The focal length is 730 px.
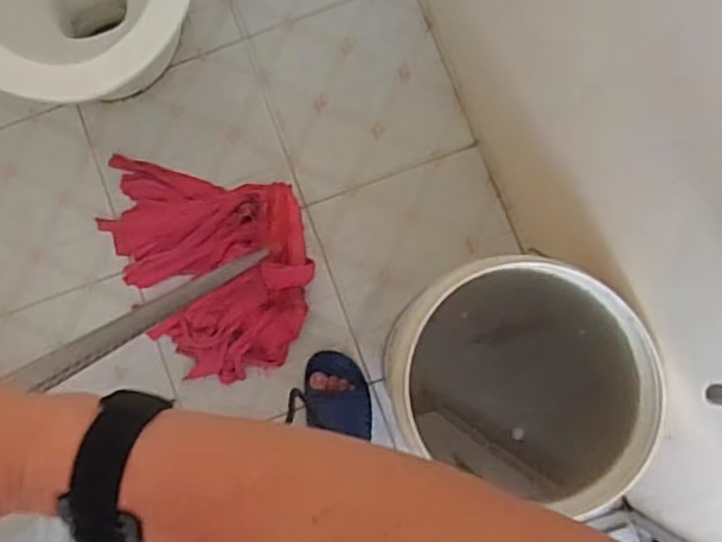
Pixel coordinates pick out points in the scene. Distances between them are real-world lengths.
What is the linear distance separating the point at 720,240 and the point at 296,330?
2.042 feet

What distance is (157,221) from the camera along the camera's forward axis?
1.149 m

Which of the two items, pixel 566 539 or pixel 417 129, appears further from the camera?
pixel 417 129

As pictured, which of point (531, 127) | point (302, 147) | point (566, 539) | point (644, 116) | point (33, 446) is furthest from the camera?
point (302, 147)

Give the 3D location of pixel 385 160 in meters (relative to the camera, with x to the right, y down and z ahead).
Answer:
(0.036, -0.182, 1.217)

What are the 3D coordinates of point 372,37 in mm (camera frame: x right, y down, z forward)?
(16, -391, 1221)

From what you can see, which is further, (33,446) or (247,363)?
(247,363)

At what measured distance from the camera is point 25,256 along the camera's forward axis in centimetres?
115.4

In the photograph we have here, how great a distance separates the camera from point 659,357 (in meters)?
0.904

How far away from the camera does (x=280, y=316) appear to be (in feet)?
3.796

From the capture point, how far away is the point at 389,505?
0.269m

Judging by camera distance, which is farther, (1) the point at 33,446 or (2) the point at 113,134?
(2) the point at 113,134

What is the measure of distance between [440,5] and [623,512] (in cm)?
84.0

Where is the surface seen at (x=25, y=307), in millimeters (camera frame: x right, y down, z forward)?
(-557, 63, 1156)

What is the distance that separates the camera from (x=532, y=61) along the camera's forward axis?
0.986 meters

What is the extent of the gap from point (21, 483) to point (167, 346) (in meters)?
0.872

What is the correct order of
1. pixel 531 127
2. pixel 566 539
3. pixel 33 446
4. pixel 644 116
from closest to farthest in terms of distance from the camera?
pixel 566 539
pixel 33 446
pixel 644 116
pixel 531 127

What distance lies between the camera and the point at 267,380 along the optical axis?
115.7 cm

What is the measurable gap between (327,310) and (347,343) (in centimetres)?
6.1

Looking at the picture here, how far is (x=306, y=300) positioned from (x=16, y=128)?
56.6cm

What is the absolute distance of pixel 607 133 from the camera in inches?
34.10

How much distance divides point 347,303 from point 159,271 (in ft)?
1.006

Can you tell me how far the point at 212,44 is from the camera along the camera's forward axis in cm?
119.5
